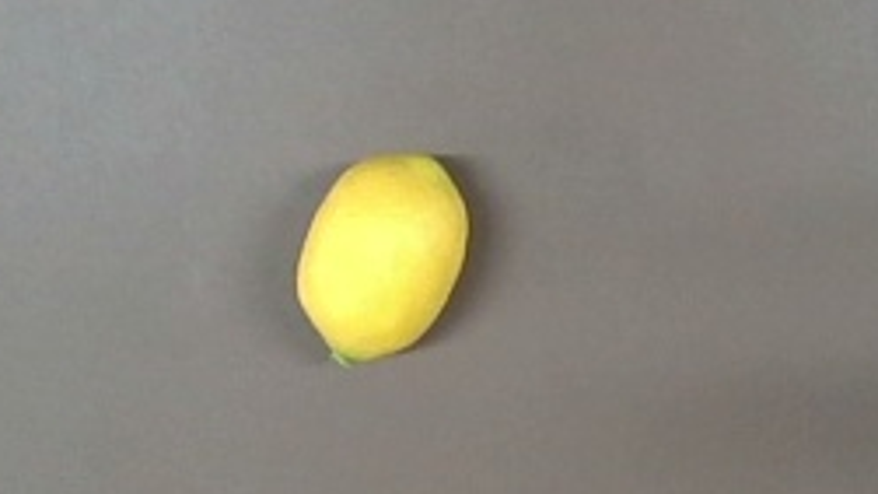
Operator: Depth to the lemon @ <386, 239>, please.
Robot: Somewhere near 531 millimeters.
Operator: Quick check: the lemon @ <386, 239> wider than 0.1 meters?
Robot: Nope.
